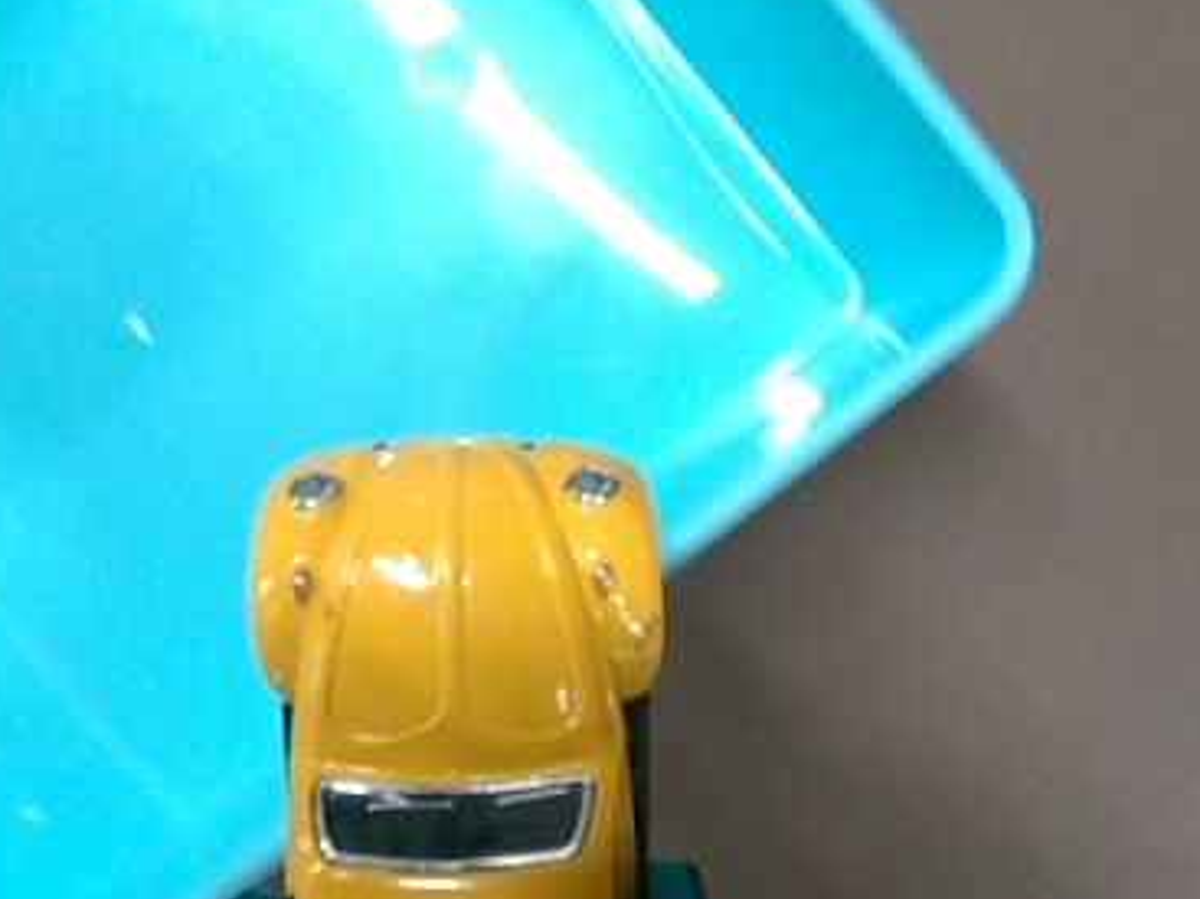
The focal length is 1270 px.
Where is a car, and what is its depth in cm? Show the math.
Pixel: (452, 586)
Opposite edges: (289, 851), (639, 851)
Span in the image = 639 - 289 = 350 px
Actual span ~ 3.9 cm
Depth = focal length * actual span / span in the image = 1270 * 3.9 / 350 = 14.2 cm
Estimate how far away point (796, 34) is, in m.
0.234
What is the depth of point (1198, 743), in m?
0.303
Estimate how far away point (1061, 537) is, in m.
0.304
